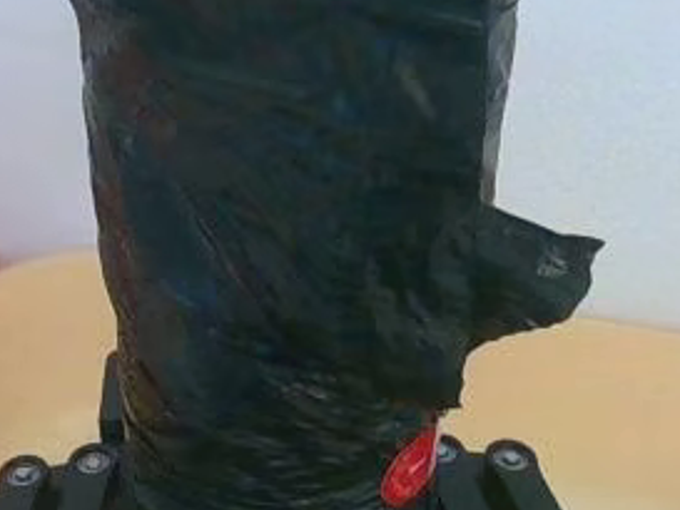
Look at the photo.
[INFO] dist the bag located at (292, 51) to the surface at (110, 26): 1.7 centimetres
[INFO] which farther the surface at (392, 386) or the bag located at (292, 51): the surface at (392, 386)
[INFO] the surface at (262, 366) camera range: 10.4 centimetres
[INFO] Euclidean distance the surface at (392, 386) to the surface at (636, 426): 27.0 centimetres
